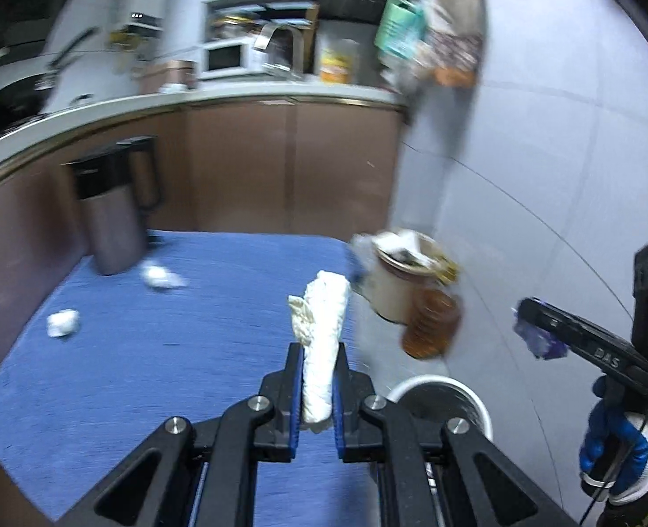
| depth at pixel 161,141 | 77cm |
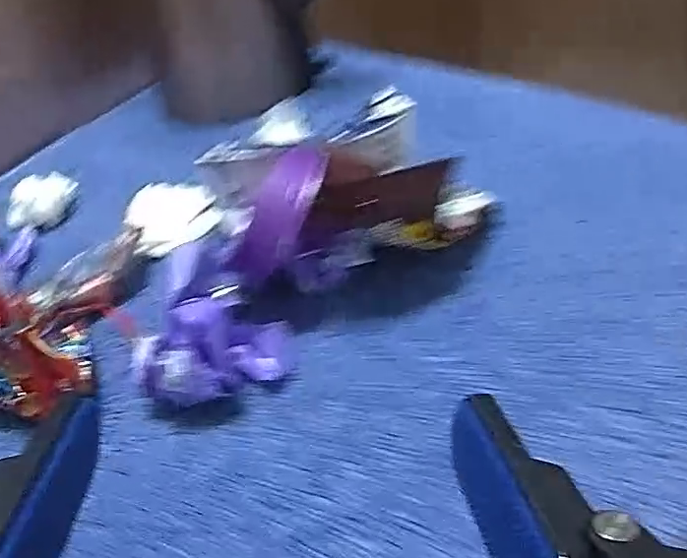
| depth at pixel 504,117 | 43cm |
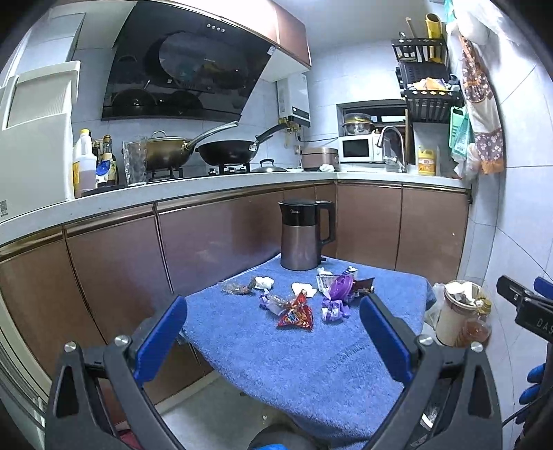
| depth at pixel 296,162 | 194cm |
